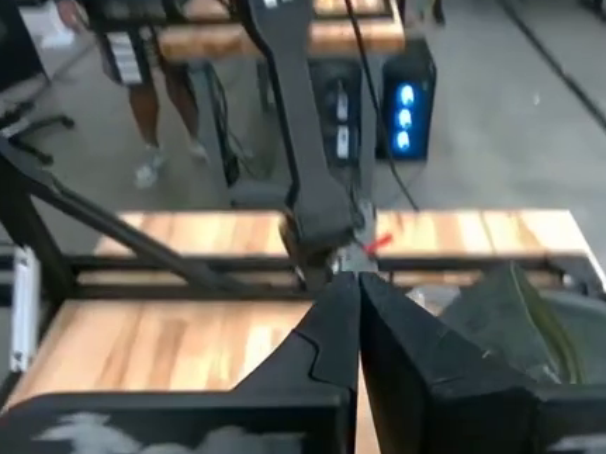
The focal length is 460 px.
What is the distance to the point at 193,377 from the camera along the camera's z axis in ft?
1.85

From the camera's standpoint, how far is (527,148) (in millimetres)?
2396

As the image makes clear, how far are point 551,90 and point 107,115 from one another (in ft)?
9.32

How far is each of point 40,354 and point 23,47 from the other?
327.1 centimetres

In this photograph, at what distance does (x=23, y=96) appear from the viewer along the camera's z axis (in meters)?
3.06

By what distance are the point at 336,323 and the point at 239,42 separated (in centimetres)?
149.0

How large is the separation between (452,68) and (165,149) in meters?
2.06

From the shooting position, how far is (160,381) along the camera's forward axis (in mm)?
561

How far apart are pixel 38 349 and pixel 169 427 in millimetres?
681

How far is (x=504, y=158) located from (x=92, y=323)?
222.6 cm

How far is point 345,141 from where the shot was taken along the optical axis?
202.8 cm

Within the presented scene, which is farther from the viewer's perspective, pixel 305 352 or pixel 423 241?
pixel 423 241

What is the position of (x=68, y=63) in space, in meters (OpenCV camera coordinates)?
(-1.824, -1.270, 3.592)

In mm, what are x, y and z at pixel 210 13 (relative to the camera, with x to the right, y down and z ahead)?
(-317, -734, 1567)

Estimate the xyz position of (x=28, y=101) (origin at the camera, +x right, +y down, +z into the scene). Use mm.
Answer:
(-1698, -777, 2876)

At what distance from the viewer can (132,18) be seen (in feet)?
5.11

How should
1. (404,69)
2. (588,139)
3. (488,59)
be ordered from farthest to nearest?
(488,59)
(588,139)
(404,69)

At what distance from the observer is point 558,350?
0.35m

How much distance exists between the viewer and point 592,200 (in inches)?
80.71

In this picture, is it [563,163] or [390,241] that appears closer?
[390,241]

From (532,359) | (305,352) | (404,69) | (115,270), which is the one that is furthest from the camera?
(404,69)

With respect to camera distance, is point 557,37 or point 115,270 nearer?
point 115,270

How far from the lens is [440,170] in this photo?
2.29 metres
